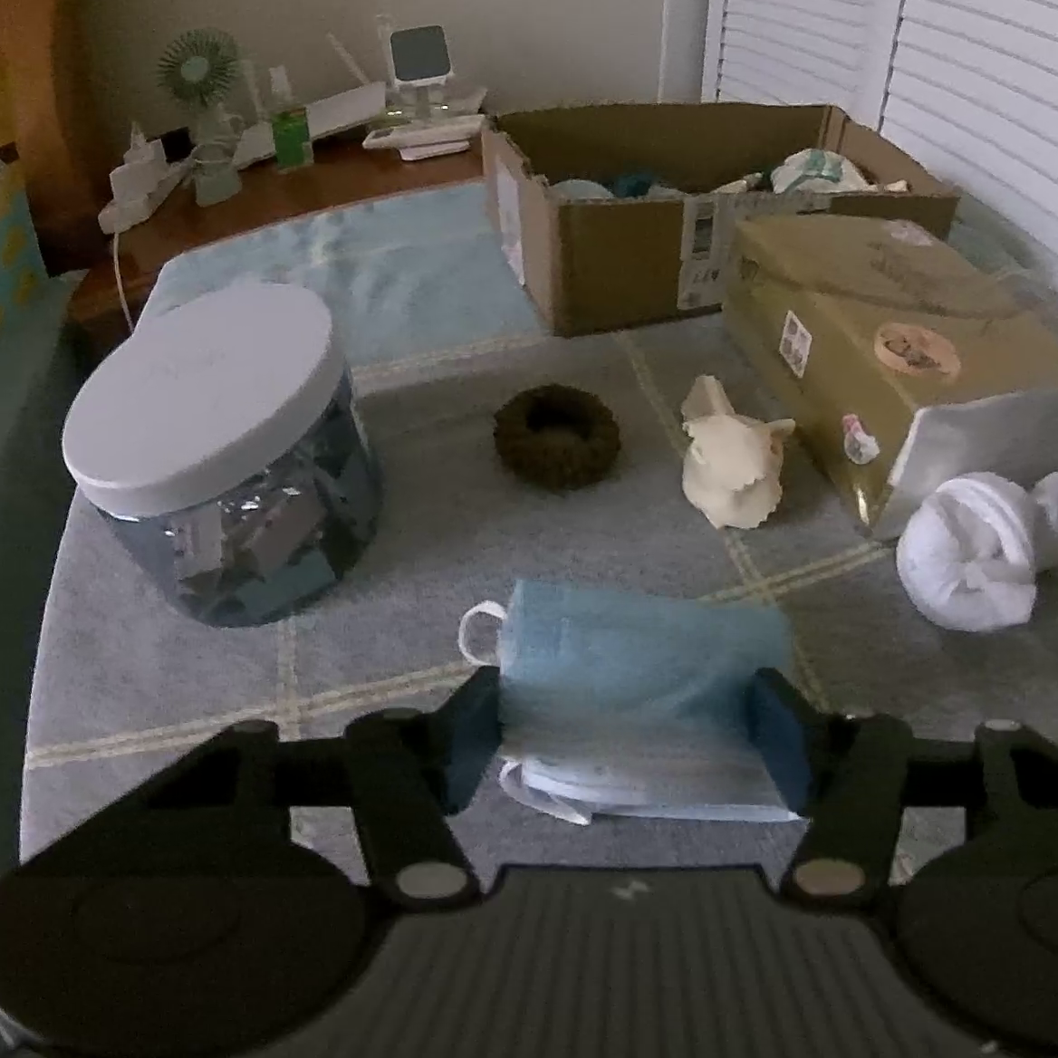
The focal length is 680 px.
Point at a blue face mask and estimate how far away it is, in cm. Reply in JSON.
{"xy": [625, 691], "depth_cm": 12.9}
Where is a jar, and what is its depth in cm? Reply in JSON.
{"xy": [217, 442], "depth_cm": 14.9}
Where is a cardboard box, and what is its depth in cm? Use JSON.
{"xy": [600, 262], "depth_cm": 26.8}
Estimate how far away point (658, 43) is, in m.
0.827
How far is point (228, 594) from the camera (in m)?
0.183
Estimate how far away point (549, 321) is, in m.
0.291
